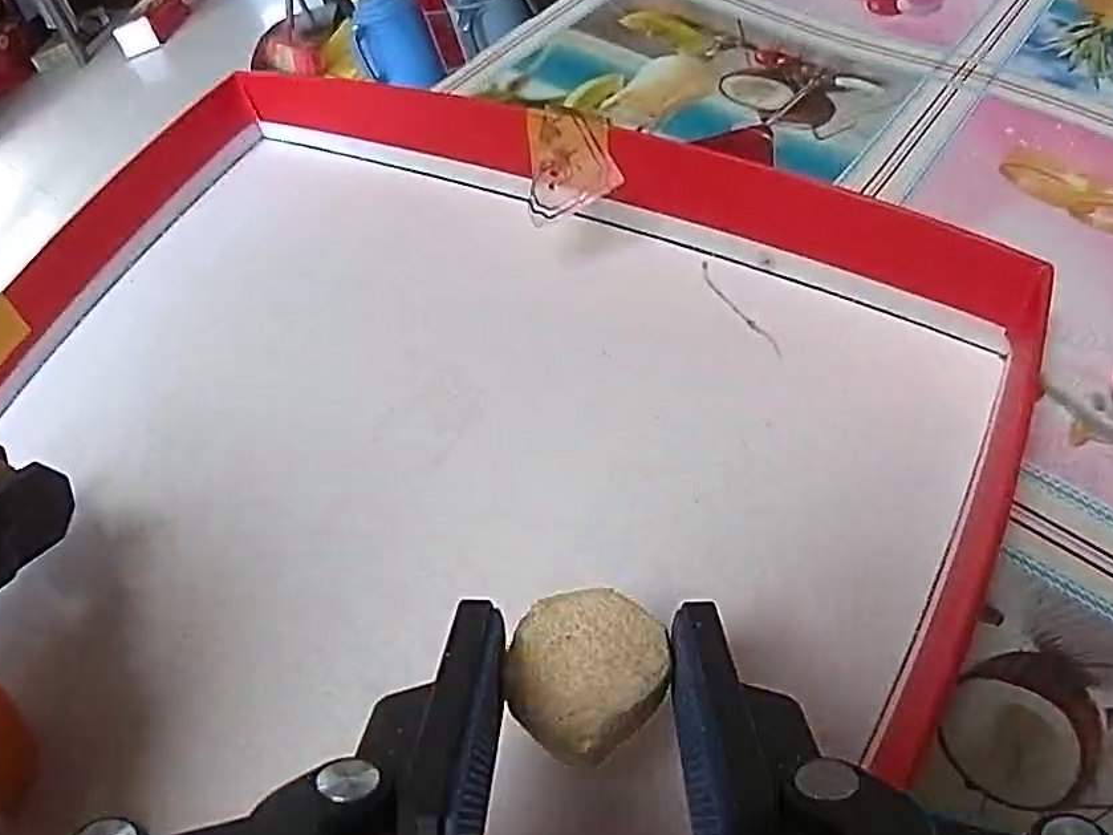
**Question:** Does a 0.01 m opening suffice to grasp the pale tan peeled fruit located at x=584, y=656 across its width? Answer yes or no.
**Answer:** No

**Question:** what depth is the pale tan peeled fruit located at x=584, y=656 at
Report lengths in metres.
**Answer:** Roughly 0.11 m

